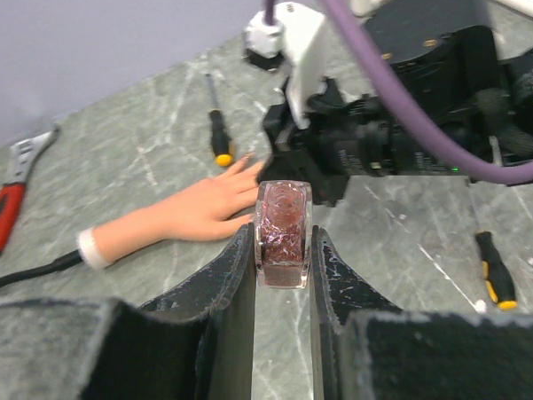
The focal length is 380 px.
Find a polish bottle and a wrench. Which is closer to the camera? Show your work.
Polish bottle: pixel (281, 209), depth ≈ 13.6 cm
Wrench: pixel (4, 209), depth ≈ 50.1 cm
Depths: 13.6 < 50.1
Answer: polish bottle
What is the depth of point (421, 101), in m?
0.21
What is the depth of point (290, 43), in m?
0.24
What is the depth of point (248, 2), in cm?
65.5
